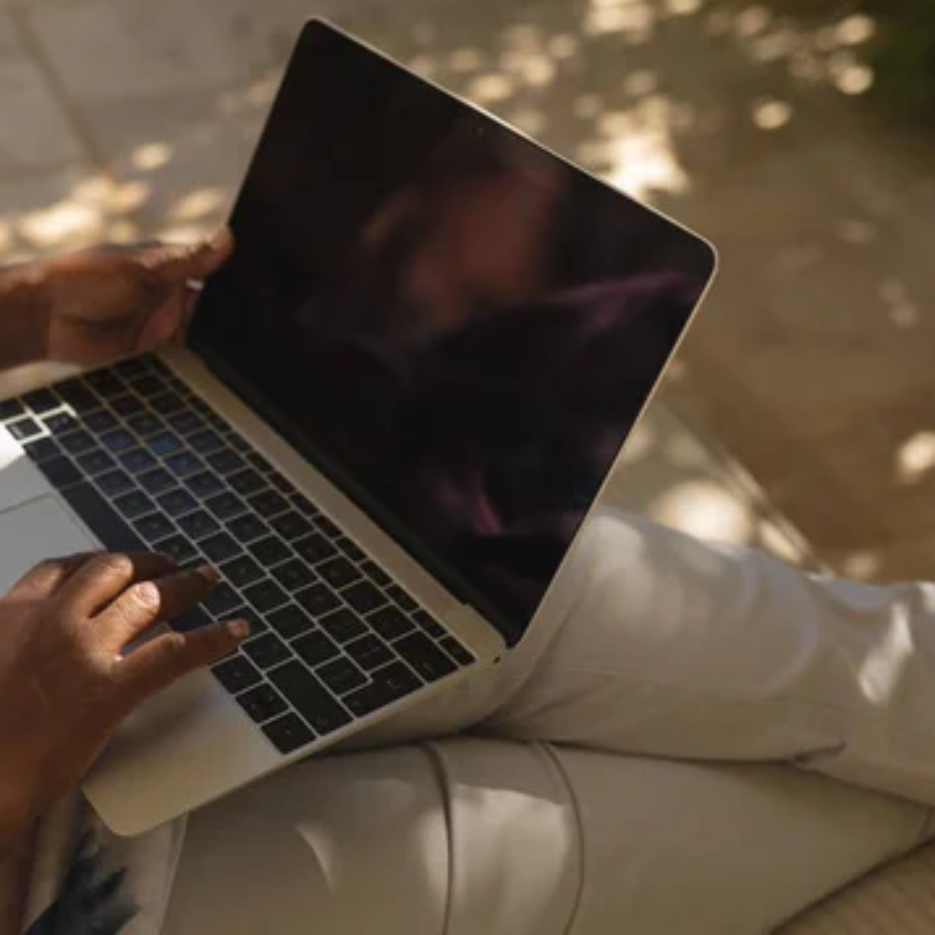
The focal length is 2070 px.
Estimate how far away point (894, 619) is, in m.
0.943
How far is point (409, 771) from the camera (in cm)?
87.2
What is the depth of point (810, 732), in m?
0.906
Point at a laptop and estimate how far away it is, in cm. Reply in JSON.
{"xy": [333, 422], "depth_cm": 95.1}
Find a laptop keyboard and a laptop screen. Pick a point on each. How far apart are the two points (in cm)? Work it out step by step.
Laptop keyboard: at (242, 535), depth ≈ 92.7 cm
Laptop screen: at (441, 315), depth ≈ 90.1 cm
Offset in the image plane ≈ 13.0 cm
Depth offset = 92.7 - 90.1 = 2.6 cm
Distance = √(offset in the image plane² + depth offset²) = √(13.0² + 2.6²) = 13.3 cm
